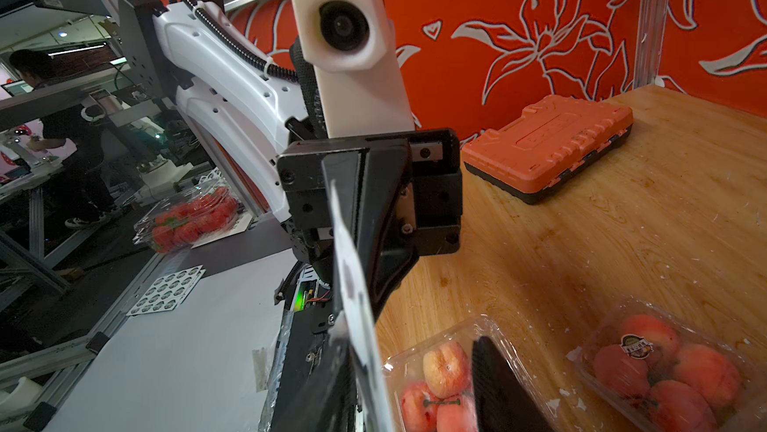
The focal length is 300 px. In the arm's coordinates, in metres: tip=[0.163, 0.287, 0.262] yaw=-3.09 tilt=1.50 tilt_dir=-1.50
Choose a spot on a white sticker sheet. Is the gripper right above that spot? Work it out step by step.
White sticker sheet: pixel (355, 294)
Spot straight below the gripper: below the image
Offset right in the image ≈ -0.011 m
Offset up in the image ≈ 0.004 m
Image right, in the arm's axes = (cos(yaw), sin(yaw)) = (cos(-3.09), sin(-3.09)) = (-0.999, -0.052)
Image up, in the arm's axes = (-sin(yaw), cos(yaw)) = (0.052, -0.999)
Move = offset right × image right + offset up × image up = -0.011 × (-0.999, -0.052) + 0.004 × (0.052, -0.999) = (0.011, -0.003) m
Goal = tip + move = (0.163, 0.287) + (0.011, -0.003) = (0.174, 0.284) m
Distance to move = √(0.011² + (-0.003)²) = 0.011 m
Lined up (within 0.02 m)? 0.011 < 0.02, so yes
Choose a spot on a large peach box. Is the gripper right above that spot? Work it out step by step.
Large peach box: pixel (437, 390)
Spot straight below the gripper: below the image
Offset right in the image ≈ -0.032 m
Offset up in the image ≈ 0.083 m
Image right, in the arm's axes = (cos(yaw), sin(yaw)) = (cos(-3.09), sin(-3.09)) = (-0.999, -0.052)
Image up, in the arm's axes = (-sin(yaw), cos(yaw)) = (0.052, -0.999)
Move = offset right × image right + offset up × image up = -0.032 × (-0.999, -0.052) + 0.083 × (0.052, -0.999) = (0.036, -0.081) m
Goal = tip + move = (0.163, 0.287) + (0.036, -0.081) = (0.199, 0.206) m
Distance to move = √(0.036² + (-0.081)²) = 0.089 m
Lined up (within 0.02 m)? 0.089 ≥ 0.02, so no
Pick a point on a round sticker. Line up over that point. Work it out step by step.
Round sticker: pixel (635, 346)
Spot straight below the gripper: below the image
Offset right in the image ≈ 0.146 m
Offset up in the image ≈ 0.102 m
Image right, in the arm's axes = (cos(yaw), sin(yaw)) = (cos(-3.09), sin(-3.09)) = (-0.999, -0.052)
Image up, in the arm's axes = (-sin(yaw), cos(yaw)) = (0.052, -0.999)
Move = offset right × image right + offset up × image up = 0.146 × (-0.999, -0.052) + 0.102 × (0.052, -0.999) = (-0.141, -0.109) m
Goal = tip + move = (0.163, 0.287) + (-0.141, -0.109) = (0.022, 0.178) m
Distance to move = √((-0.141)² + (-0.109)²) = 0.178 m
Lined up before the move (within 0.02 m)? 0.178 ≥ 0.02, so no
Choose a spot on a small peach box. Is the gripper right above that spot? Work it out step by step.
Small peach box: pixel (660, 380)
Spot straight below the gripper: below the image
Offset right in the image ≈ 0.152 m
Offset up in the image ≈ 0.078 m
Image right, in the arm's axes = (cos(yaw), sin(yaw)) = (cos(-3.09), sin(-3.09)) = (-0.999, -0.052)
Image up, in the arm's axes = (-sin(yaw), cos(yaw)) = (0.052, -0.999)
Move = offset right × image right + offset up × image up = 0.152 × (-0.999, -0.052) + 0.078 × (0.052, -0.999) = (-0.148, -0.086) m
Goal = tip + move = (0.163, 0.287) + (-0.148, -0.086) = (0.015, 0.201) m
Distance to move = √((-0.148)² + (-0.086)²) = 0.171 m
Lined up (within 0.02 m)? 0.171 ≥ 0.02, so no
